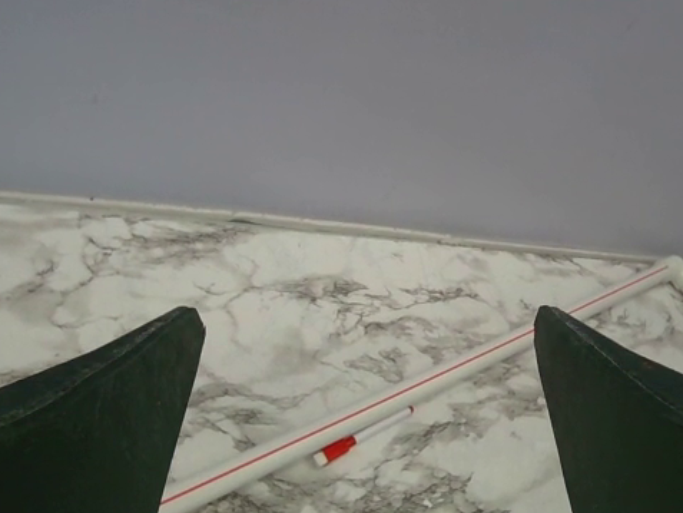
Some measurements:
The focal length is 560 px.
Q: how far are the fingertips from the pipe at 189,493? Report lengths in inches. About 13.9 inches.
